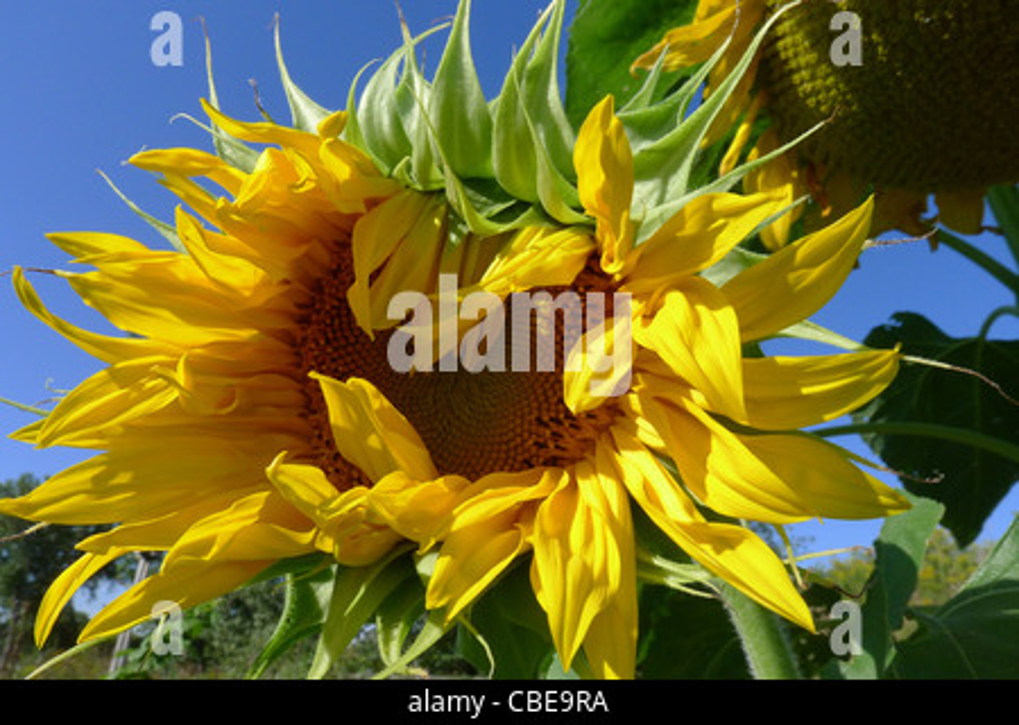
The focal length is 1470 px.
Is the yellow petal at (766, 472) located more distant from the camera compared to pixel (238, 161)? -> no
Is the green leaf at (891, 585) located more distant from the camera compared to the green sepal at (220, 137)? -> yes
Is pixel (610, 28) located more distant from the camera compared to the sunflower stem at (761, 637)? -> yes
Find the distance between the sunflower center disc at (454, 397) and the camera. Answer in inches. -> 21.8 in
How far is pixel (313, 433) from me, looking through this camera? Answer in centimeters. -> 57.1 cm
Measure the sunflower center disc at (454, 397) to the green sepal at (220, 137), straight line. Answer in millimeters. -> 128 mm
